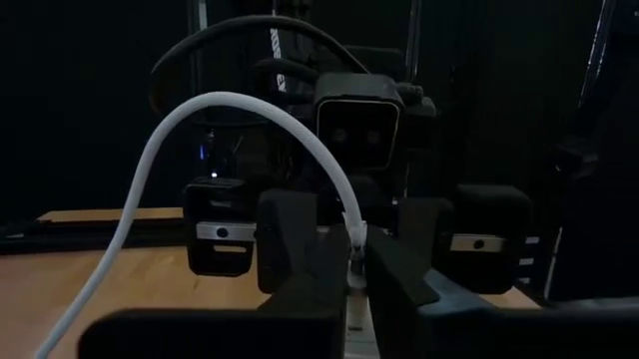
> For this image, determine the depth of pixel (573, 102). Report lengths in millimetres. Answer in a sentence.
In this image, the depth of pixel (573, 102) is roughly 829 millimetres.
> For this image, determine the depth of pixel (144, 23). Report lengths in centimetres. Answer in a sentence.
Relative to the camera, pixel (144, 23) sits at a depth of 90.1 centimetres.
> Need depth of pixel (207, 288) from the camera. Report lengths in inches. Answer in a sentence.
Measured from the camera, pixel (207, 288) is 15.3 inches away.
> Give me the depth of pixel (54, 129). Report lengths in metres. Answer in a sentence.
The distance from the camera to pixel (54, 129) is 0.925 metres.
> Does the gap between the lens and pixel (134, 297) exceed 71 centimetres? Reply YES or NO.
NO.
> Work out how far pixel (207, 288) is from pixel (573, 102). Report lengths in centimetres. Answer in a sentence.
The estimated distance from pixel (573, 102) to pixel (207, 288) is 96.6 centimetres.
